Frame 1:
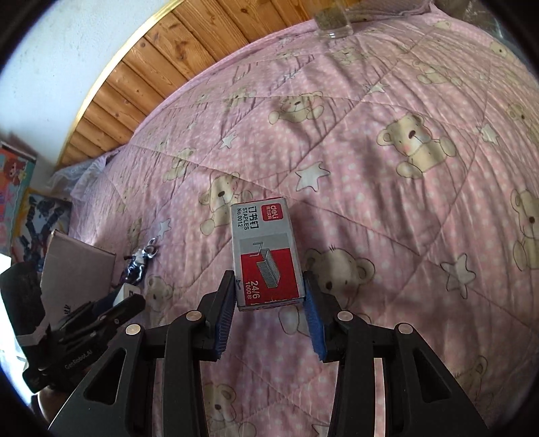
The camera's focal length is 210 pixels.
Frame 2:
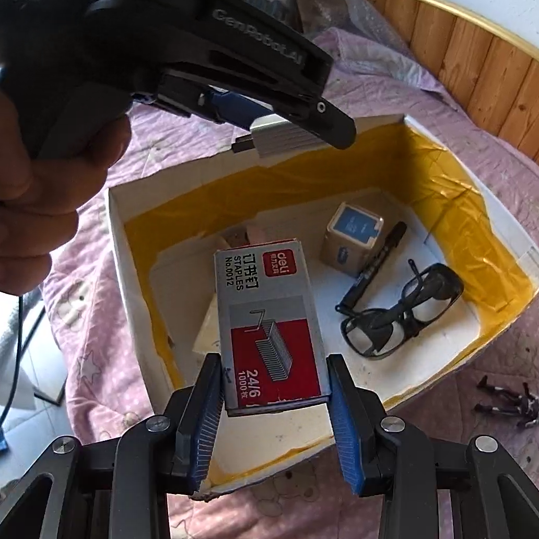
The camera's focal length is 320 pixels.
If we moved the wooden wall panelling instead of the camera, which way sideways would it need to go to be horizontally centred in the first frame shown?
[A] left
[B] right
[B]
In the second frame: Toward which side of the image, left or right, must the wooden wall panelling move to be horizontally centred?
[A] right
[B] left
[B]
